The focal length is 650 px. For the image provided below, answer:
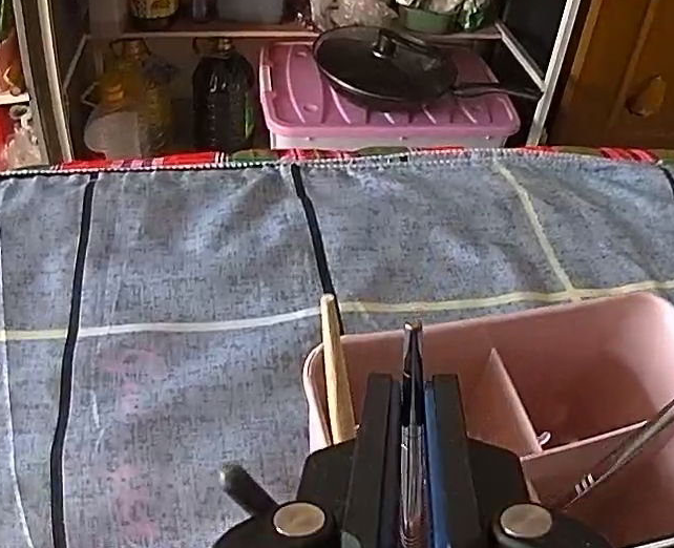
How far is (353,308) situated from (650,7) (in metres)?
1.260

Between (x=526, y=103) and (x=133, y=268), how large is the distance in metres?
1.151

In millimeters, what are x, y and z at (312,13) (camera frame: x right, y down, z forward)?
(-65, -577, 1359)

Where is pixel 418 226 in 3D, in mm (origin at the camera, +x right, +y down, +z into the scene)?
(58, -34, 456)

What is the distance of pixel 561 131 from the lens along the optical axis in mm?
1481

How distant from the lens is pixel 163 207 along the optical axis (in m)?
0.452

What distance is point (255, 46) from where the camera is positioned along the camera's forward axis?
4.666 feet

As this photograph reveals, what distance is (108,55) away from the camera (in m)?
1.372

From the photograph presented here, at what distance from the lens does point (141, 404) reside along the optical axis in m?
0.340

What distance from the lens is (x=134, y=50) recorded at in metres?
1.368

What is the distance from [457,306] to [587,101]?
3.993ft

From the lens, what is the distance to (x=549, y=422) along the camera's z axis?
26.3 centimetres

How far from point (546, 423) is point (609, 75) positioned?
1.355 m

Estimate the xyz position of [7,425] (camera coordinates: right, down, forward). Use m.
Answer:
(-0.185, 0.086, 0.322)

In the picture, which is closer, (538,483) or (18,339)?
(538,483)

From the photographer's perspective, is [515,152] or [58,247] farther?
[515,152]

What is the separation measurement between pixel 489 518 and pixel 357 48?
1.285m

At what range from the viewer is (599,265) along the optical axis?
1.476ft

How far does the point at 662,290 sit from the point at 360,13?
3.623 ft

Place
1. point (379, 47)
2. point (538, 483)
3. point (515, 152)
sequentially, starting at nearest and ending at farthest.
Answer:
point (538, 483), point (515, 152), point (379, 47)

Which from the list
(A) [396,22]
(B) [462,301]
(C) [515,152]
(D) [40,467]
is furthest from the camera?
(A) [396,22]

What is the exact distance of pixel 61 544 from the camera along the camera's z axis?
28.0 cm
